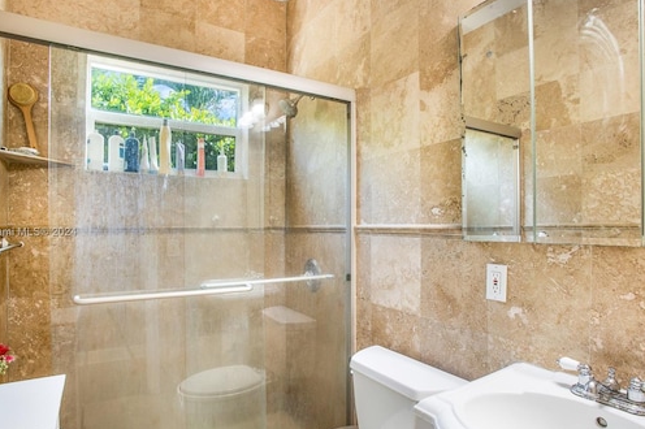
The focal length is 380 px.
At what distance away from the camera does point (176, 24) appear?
2264mm

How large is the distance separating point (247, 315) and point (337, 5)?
65.9 inches

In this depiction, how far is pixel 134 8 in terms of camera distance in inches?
84.6

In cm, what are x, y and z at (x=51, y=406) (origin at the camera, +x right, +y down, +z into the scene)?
(-68, 49, 94)

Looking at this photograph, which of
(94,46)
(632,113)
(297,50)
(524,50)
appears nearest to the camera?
(632,113)

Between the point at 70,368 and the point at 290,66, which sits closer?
the point at 70,368

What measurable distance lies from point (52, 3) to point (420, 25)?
5.93 feet

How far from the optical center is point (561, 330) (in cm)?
106

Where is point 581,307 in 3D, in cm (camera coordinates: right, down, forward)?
(70, 25, 101)

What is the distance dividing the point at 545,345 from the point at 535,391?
0.65 feet

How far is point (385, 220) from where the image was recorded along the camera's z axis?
67.6 inches

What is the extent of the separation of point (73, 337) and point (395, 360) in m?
1.28

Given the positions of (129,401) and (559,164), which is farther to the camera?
(129,401)

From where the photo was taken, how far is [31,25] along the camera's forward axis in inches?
51.3

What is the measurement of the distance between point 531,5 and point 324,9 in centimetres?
130

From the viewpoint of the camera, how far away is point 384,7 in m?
1.76

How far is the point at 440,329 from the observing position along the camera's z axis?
1.41 m

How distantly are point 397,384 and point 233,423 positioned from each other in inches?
36.7

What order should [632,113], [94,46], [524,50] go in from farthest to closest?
[94,46], [524,50], [632,113]

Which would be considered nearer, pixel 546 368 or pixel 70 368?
pixel 546 368

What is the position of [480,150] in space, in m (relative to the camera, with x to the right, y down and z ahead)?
(0.54, -0.22, 1.30)

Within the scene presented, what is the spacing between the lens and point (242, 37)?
2.46 m

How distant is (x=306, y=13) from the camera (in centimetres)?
238
